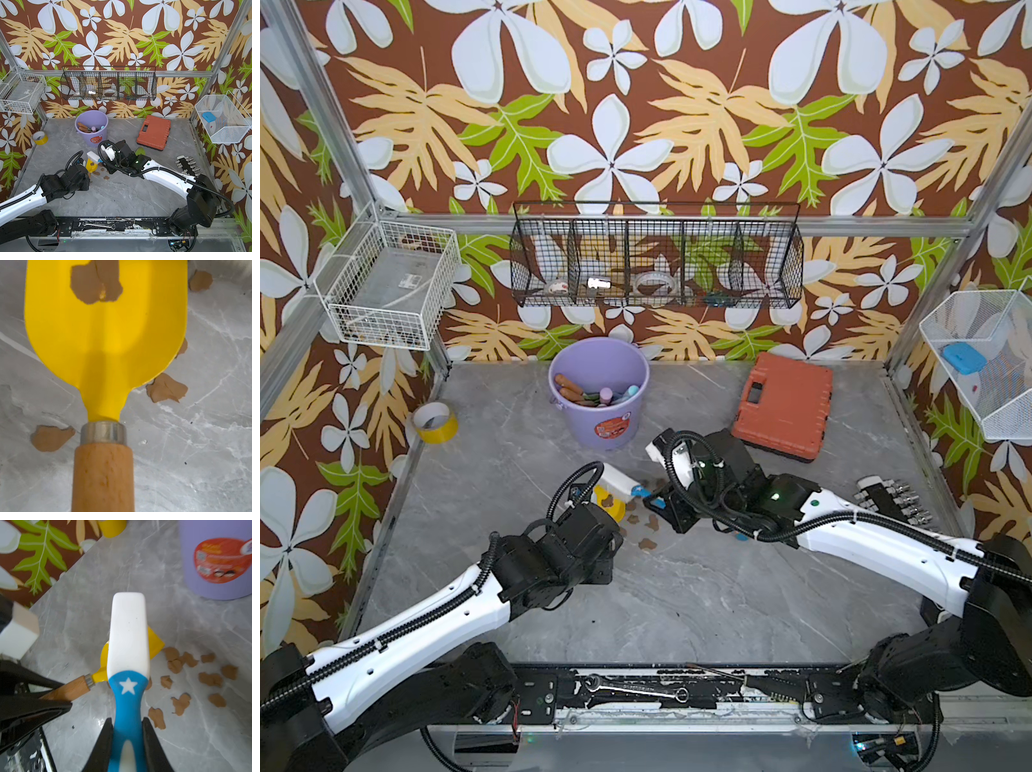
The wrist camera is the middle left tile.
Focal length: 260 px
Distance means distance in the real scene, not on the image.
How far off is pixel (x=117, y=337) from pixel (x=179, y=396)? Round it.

5 inches

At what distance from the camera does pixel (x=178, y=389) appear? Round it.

9 inches

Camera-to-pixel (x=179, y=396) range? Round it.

9 inches

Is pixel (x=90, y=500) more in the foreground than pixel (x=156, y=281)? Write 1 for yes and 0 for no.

1

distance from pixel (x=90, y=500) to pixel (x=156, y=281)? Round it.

3 inches

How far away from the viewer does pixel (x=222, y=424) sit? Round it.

9 inches

